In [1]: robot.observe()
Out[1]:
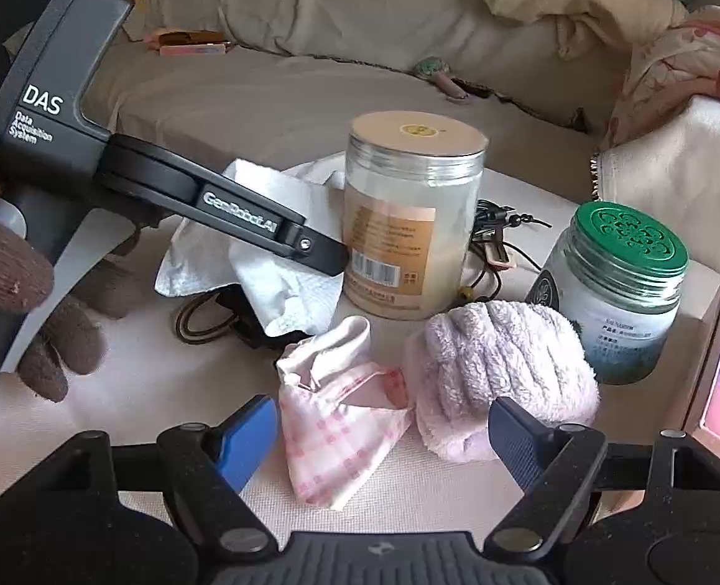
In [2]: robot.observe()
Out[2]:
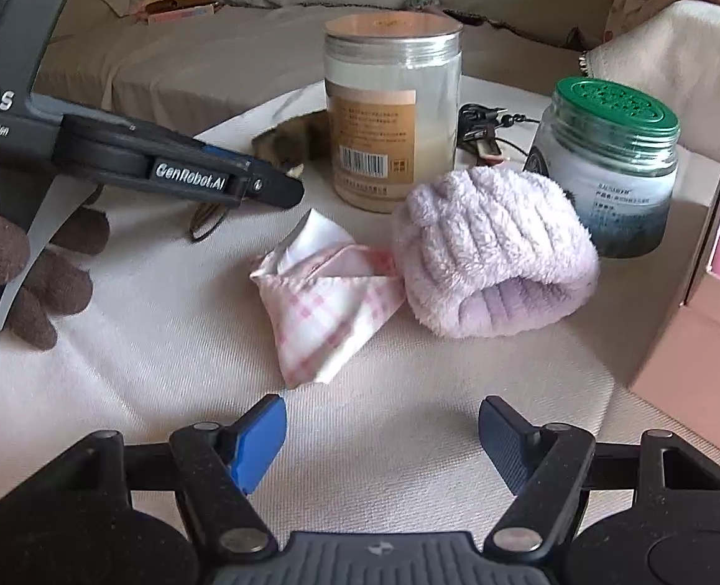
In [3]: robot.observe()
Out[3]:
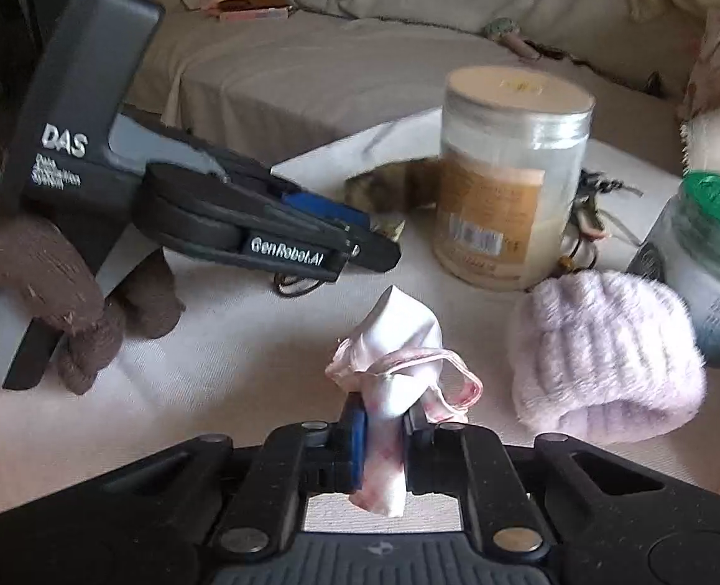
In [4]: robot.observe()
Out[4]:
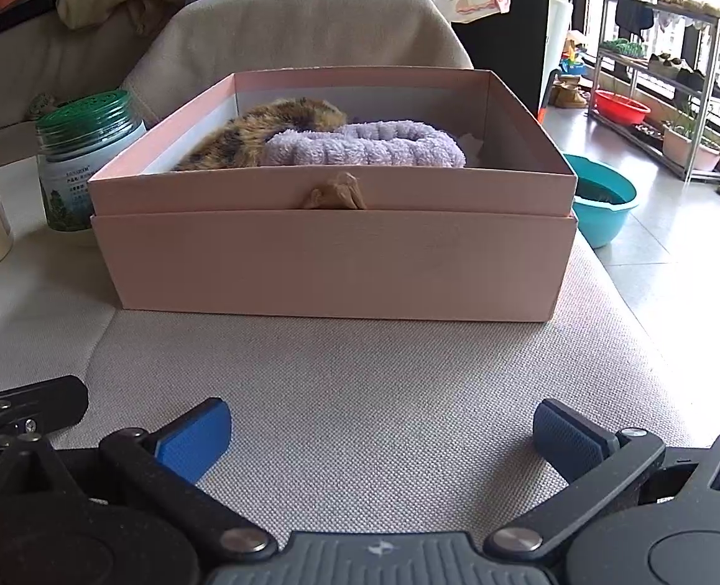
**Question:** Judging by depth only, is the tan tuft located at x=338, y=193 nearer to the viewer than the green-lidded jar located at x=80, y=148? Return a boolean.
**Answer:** true

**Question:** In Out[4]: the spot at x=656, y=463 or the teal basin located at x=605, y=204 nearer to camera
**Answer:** Should be the spot at x=656, y=463.

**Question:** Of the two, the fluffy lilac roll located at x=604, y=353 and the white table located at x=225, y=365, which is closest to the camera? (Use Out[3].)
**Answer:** The fluffy lilac roll, by the look of it.

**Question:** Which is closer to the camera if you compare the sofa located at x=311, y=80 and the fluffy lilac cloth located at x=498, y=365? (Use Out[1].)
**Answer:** The fluffy lilac cloth is closest.

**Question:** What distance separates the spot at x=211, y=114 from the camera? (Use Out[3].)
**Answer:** 85.5 centimeters, roughly.

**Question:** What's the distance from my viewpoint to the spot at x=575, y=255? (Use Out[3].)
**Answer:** 25.3 centimeters.

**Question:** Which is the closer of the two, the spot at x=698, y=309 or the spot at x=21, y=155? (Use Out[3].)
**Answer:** The spot at x=21, y=155 sits closer.

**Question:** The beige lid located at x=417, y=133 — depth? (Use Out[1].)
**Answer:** The beige lid located at x=417, y=133 sits about 22.3 centimeters away.

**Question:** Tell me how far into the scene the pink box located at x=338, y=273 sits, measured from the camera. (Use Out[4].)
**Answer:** Close to 17.5 centimeters.

